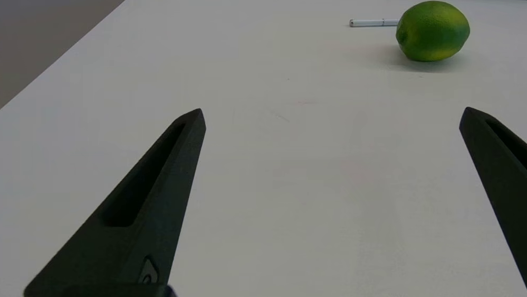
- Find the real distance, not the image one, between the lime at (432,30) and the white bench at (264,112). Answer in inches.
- About 8.0in, straight-line.
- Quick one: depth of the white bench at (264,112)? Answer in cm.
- 32.0cm or so.
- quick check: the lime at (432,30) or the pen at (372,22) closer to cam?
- It's the lime.
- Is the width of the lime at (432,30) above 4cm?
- Yep.
